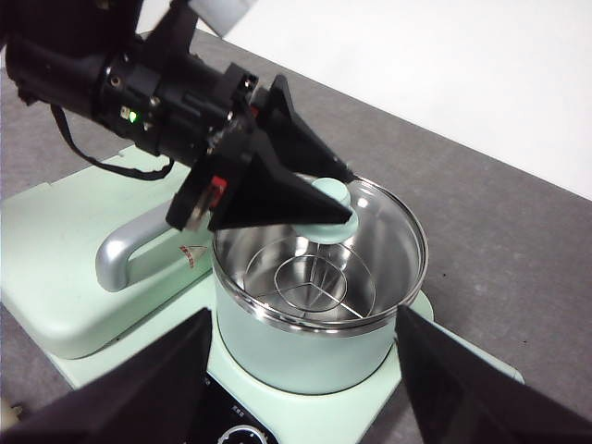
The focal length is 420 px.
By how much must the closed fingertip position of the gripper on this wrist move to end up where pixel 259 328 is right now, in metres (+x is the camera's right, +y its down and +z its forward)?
(-0.030, 0.041, 0.148)

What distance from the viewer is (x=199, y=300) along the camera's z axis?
36.2cm

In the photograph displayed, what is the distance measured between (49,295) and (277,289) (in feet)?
0.56

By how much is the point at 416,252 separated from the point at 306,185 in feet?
0.35

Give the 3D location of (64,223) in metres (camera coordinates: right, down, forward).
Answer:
(-0.208, 0.002, 0.365)

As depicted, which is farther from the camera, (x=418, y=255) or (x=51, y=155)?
(x=51, y=155)

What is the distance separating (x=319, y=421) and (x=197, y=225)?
0.17 meters

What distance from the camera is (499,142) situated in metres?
0.67

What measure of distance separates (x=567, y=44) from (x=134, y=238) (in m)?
0.58

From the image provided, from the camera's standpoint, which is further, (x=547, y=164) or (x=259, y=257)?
(x=547, y=164)

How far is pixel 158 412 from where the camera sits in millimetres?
86

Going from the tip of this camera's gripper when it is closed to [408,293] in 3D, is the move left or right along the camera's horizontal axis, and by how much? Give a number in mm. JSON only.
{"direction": "right", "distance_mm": 69}

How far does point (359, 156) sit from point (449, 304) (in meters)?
0.28

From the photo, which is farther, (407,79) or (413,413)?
(407,79)

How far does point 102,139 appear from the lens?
62.1 centimetres

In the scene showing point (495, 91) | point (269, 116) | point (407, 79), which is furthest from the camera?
point (407, 79)

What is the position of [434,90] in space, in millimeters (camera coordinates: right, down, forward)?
(216, -215, 691)

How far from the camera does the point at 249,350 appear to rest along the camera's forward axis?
298 mm

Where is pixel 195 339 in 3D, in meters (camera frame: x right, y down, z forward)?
(-0.027, 0.029, 0.104)

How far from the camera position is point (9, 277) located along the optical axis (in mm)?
323

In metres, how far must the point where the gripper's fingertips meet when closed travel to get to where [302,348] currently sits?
0.15

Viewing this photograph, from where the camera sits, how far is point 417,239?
314 millimetres

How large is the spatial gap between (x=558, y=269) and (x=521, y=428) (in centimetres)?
52.3

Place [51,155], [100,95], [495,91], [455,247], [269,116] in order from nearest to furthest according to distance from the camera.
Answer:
[100,95] → [269,116] → [455,247] → [51,155] → [495,91]

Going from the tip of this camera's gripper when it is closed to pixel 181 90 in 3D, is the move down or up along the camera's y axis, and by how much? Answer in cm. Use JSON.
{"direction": "up", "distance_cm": 10.2}

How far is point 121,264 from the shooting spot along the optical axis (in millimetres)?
310

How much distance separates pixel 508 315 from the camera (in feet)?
1.49
